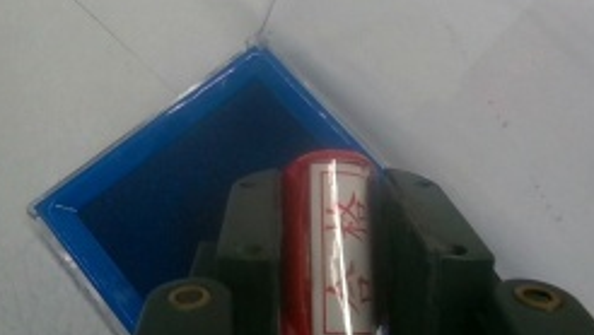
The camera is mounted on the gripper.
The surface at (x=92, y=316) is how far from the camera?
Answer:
approx. 15.0 cm
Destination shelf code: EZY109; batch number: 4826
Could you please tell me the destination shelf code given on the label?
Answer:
The destination shelf code is EZY109.
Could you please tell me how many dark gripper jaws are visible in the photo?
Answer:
There are two dark gripper jaws visible.
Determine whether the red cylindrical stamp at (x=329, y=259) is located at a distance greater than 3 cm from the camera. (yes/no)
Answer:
yes
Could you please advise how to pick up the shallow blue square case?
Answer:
Hold its outer edges, keeping it level.
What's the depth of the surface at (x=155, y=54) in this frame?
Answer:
approx. 18.0 cm
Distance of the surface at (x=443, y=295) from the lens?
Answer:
approx. 7.3 cm
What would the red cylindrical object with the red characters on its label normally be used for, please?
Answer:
It looks like a stamp, which is normally used for pressing an inked mark onto paper.
